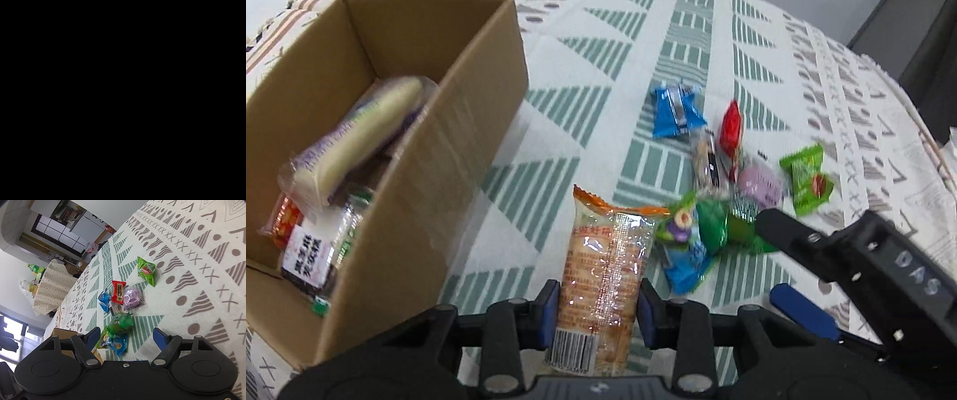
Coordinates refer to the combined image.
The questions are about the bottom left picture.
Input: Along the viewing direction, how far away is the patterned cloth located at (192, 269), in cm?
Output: The patterned cloth located at (192, 269) appears at a camera distance of 15.3cm.
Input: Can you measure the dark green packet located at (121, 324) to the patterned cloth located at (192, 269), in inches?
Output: The segment joining the dark green packet located at (121, 324) and the patterned cloth located at (192, 269) has a length of 5.6in.
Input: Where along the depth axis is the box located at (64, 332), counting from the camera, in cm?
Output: The z-distance from the camera to the box located at (64, 332) is 26.6cm.
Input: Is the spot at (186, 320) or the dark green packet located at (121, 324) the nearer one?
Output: Between the spot at (186, 320) and the dark green packet located at (121, 324), the lens is nearest to the spot at (186, 320).
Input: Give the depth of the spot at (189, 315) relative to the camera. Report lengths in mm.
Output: The estimated depth of the spot at (189, 315) from the camera is 134mm.
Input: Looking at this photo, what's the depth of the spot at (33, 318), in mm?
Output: Looking through the camera, the spot at (33, 318) is about 1356mm away.
